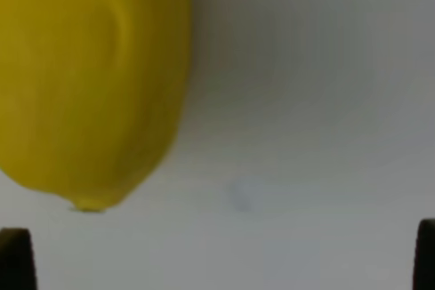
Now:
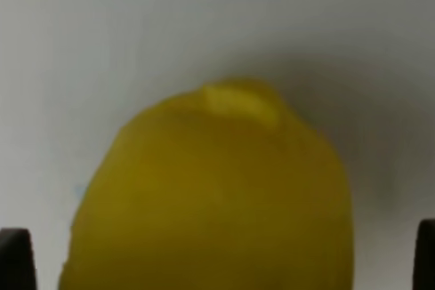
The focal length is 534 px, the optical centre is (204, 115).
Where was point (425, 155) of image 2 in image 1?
out of view
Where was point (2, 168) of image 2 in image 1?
out of view
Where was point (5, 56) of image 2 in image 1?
out of view
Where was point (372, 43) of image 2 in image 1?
out of view
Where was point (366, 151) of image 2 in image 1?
out of view
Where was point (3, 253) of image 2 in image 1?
on the gripper
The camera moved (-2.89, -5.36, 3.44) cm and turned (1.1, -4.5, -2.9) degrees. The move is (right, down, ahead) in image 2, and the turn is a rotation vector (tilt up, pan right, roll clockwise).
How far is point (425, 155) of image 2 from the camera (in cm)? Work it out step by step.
In image 1: out of view, so can't triangulate
Depth by eye: about 15.2 cm
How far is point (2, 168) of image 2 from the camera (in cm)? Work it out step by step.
In image 1: out of view, so can't triangulate
Depth by eye: about 16.5 cm
